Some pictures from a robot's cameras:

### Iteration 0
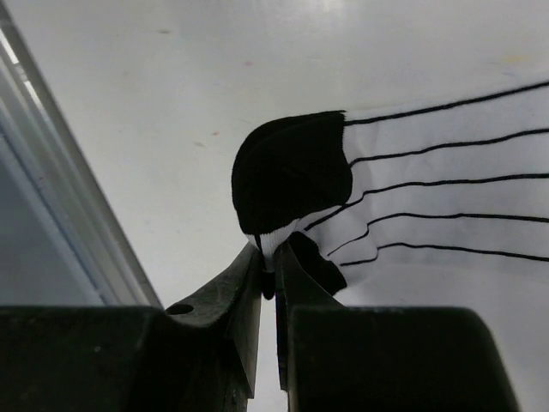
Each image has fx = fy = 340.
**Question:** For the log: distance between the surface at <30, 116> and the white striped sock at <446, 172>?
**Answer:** about 28 cm

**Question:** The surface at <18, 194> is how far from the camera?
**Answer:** about 30 cm


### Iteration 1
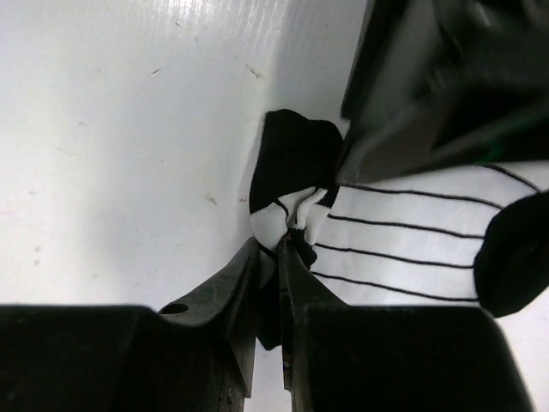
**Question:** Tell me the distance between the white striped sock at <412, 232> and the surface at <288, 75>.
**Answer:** about 9 cm

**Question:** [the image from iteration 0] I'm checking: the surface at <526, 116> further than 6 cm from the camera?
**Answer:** yes

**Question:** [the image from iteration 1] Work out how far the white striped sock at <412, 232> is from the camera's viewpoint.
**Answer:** about 16 cm

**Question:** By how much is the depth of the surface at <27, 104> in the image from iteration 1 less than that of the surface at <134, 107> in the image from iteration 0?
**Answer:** 6 cm

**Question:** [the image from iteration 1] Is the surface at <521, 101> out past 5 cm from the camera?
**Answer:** yes

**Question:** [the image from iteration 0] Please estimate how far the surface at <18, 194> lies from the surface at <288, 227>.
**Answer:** about 29 cm

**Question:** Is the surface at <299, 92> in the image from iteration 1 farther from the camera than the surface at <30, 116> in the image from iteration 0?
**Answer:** no

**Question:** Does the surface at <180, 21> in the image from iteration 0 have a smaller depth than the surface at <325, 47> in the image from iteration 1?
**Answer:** no

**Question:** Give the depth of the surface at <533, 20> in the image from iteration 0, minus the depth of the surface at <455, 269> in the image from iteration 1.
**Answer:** -6 cm

